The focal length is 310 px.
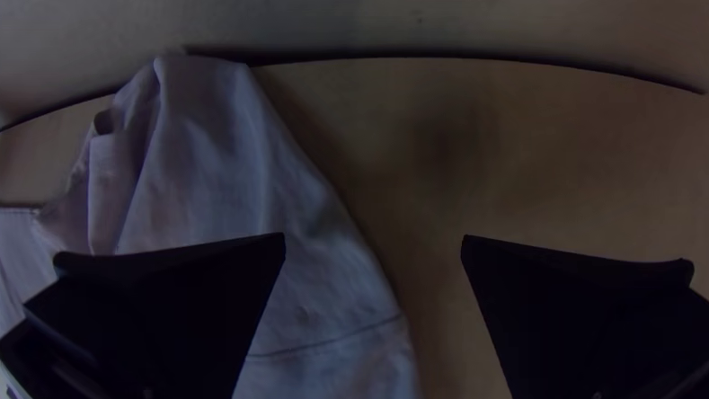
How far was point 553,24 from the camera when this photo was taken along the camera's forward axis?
118 mm

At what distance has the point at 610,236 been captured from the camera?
12.0 cm

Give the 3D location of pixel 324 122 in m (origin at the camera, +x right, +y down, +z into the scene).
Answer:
(-0.014, -0.036, 0.140)

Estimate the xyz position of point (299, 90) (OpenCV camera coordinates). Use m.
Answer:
(-0.028, -0.053, 0.144)

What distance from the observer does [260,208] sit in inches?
5.32

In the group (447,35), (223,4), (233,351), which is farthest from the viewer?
(447,35)

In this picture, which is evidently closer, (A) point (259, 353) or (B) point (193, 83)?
(A) point (259, 353)

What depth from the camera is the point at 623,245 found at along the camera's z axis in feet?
0.388

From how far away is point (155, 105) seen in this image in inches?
5.82

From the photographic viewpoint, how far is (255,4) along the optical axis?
0.122 m

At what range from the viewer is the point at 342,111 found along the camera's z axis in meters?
0.140

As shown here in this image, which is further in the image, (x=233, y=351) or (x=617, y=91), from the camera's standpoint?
(x=617, y=91)

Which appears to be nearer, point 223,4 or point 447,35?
point 223,4

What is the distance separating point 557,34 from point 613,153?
0.074 meters

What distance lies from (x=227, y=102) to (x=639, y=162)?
0.235m

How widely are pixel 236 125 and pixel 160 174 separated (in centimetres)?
5.2

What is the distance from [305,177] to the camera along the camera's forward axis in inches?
5.25

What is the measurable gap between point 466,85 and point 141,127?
18.3 cm

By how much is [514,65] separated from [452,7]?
0.151 ft

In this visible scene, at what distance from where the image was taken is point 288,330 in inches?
5.04

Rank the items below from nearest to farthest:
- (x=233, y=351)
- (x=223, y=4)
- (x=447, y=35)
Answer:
1. (x=233, y=351)
2. (x=223, y=4)
3. (x=447, y=35)

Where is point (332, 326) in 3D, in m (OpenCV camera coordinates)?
(-0.010, 0.055, 0.126)

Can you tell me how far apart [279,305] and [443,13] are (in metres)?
0.156
